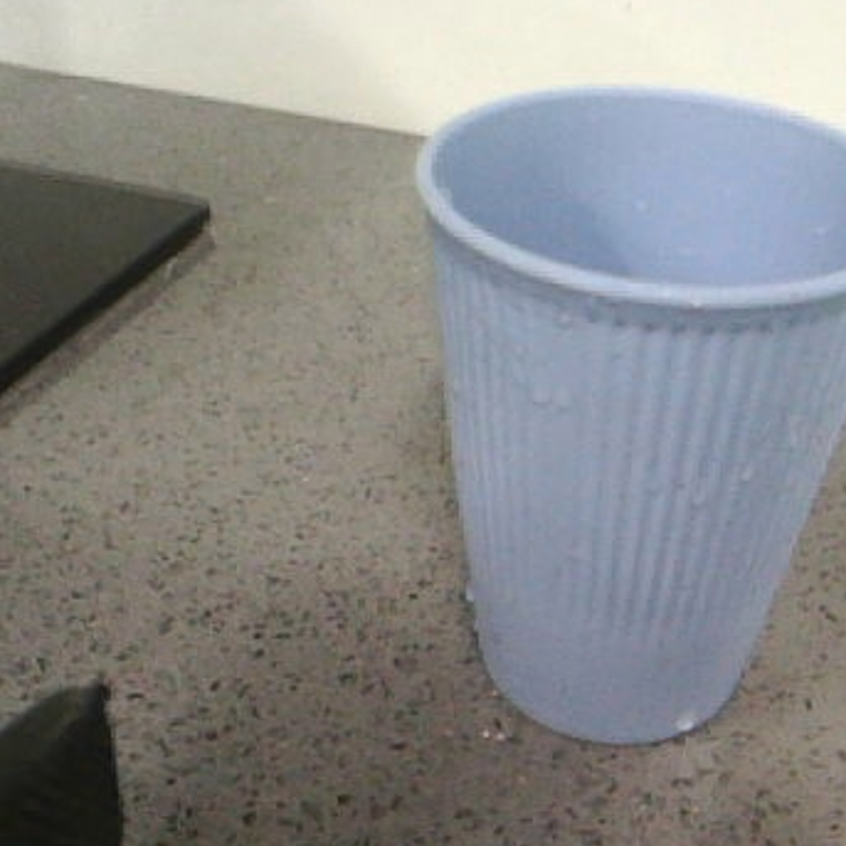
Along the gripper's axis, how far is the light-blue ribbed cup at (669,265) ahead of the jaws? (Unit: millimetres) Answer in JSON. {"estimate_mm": 132}
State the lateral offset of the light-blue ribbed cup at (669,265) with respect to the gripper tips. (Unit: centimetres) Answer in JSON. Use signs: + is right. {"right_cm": 2}
